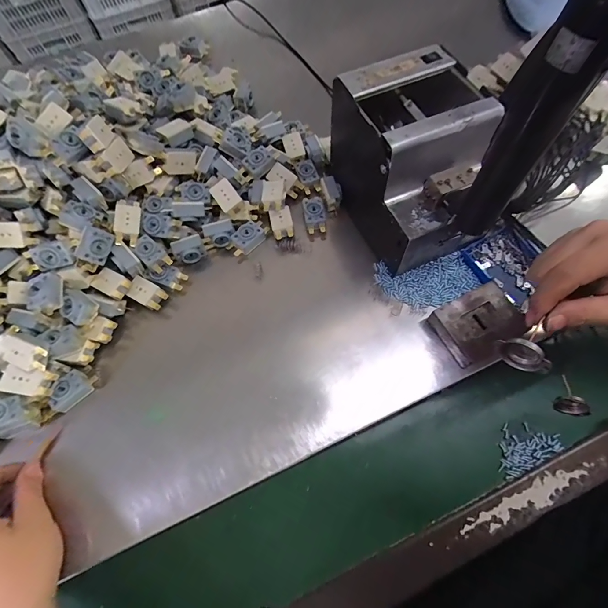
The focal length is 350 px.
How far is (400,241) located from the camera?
1.185ft

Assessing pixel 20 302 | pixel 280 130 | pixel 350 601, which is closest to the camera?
pixel 350 601

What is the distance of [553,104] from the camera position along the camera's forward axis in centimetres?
21.6

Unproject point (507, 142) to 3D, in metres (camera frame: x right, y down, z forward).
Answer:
(0.162, -0.129, 0.275)

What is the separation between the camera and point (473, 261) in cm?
41.4

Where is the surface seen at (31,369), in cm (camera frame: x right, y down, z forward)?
(-26.5, 6.4, 33.6)

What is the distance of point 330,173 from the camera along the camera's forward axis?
0.465 meters

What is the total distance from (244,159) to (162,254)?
0.543 feet

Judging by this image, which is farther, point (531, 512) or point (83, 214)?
point (83, 214)

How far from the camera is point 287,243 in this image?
435mm

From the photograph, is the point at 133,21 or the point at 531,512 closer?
the point at 531,512

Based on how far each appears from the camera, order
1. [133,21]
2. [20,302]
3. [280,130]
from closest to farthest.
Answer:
1. [20,302]
2. [280,130]
3. [133,21]

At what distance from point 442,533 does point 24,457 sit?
1.437 feet

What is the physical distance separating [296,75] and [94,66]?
0.314 meters

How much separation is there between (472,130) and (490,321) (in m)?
0.194

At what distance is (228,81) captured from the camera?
52.7 centimetres

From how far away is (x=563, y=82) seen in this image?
0.198 meters

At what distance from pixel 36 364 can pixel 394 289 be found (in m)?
0.382

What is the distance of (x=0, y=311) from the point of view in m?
0.356

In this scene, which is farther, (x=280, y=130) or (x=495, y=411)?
(x=280, y=130)

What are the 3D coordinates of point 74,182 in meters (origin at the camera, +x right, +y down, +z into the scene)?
(-0.266, -0.141, 0.399)

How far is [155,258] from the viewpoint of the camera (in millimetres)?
404

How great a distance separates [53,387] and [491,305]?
18.48 inches
